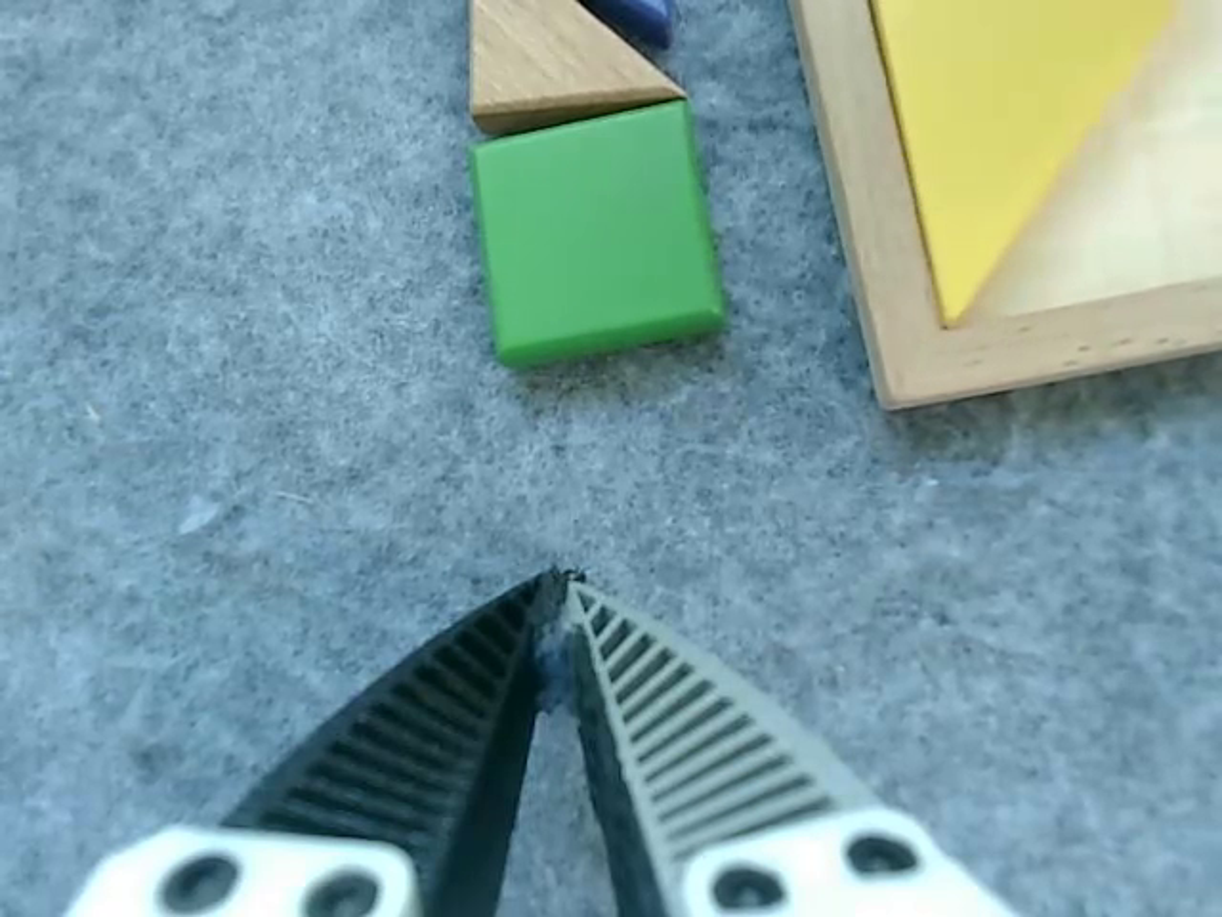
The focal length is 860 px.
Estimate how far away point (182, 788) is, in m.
0.14
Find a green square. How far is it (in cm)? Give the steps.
Position in the image: (600, 258)
Edges: (574, 123), (614, 349)
Size in the image = sqrt((614 - 574)**2 + (349 - 123)**2) = 230 px
Actual size ~ 3.5 cm
Distance = focal length * actual size / size in the image = 860 * 3.5 / 230 = 13.1 cm
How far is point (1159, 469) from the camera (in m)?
0.12
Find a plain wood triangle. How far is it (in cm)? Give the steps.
Position in the image: (548, 65)
Edges: (470, 66), (652, 66)
Size in the image = 652 - 470 = 182 px
Actual size ~ 2.8 cm
Distance = focal length * actual size / size in the image = 860 * 2.8 / 182 = 13.2 cm
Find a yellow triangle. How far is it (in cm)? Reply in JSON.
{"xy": [1003, 85], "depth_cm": 12.1}
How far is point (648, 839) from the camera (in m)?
0.08
